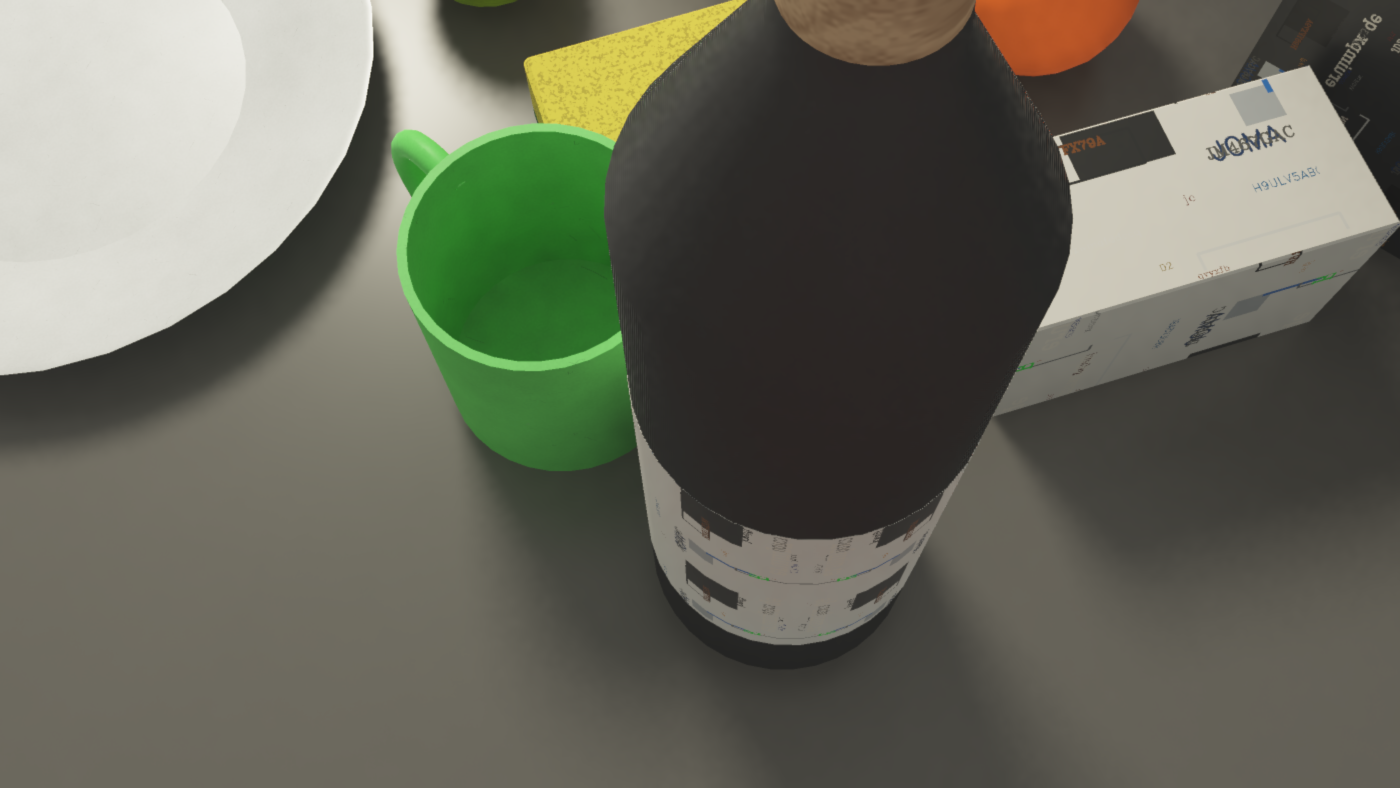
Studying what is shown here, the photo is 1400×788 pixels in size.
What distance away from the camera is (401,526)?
47.6 centimetres

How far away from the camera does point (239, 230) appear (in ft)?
1.648

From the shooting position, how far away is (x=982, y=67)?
21.1cm

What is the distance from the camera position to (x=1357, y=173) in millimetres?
441

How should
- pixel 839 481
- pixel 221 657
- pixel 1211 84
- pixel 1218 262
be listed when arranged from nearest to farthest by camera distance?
pixel 839 481
pixel 1218 262
pixel 221 657
pixel 1211 84

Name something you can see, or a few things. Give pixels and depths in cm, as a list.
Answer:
- box (1202, 232): 43.3 cm

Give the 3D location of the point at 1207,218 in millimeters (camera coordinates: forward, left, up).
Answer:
(435, -161, 56)

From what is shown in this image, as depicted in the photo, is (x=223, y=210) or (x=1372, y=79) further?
(x=223, y=210)

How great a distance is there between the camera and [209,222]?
51.0 centimetres

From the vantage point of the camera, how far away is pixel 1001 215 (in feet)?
0.742

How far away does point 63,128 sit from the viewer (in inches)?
21.01

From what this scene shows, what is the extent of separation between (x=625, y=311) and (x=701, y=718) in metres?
0.226

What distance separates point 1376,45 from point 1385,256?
100 mm

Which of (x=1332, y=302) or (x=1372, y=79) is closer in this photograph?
(x=1372, y=79)

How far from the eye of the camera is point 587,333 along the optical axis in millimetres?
498

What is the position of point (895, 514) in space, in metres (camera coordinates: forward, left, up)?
(0.306, -0.044, -0.027)

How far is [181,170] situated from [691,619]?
267 millimetres
